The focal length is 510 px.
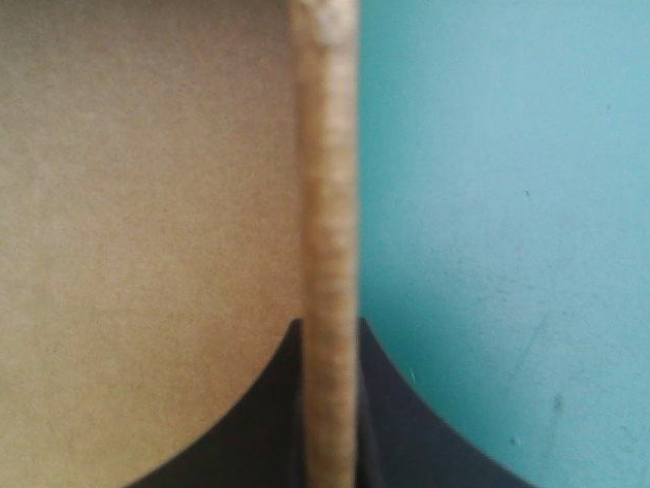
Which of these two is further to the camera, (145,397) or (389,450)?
(145,397)

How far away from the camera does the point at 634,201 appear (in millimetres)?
353

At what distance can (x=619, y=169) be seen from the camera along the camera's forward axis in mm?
360

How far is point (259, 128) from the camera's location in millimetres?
147

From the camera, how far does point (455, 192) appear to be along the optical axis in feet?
1.28

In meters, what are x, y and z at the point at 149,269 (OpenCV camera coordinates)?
(-0.054, 0.008, 0.157)

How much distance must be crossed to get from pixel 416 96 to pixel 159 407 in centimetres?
33.1

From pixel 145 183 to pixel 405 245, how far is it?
26.7cm

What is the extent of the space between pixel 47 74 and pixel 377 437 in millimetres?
137

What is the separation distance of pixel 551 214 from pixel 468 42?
0.514ft

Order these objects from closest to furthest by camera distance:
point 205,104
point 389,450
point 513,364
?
point 389,450, point 205,104, point 513,364

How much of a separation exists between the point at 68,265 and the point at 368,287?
26.2 centimetres

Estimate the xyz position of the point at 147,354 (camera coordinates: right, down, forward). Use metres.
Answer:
(-0.056, 0.034, 0.162)

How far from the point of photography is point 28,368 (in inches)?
6.49

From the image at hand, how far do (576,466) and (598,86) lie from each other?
0.869 feet

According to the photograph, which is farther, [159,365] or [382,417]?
[159,365]

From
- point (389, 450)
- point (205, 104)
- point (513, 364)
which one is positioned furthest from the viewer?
point (513, 364)

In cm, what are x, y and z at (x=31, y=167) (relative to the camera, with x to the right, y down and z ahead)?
(-8.7, -2.3, 15.2)

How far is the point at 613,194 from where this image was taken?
0.36 m

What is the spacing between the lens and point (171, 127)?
148 mm

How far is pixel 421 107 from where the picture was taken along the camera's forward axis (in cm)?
41.3

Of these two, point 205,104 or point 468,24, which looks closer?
point 205,104

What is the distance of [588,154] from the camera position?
0.37 meters
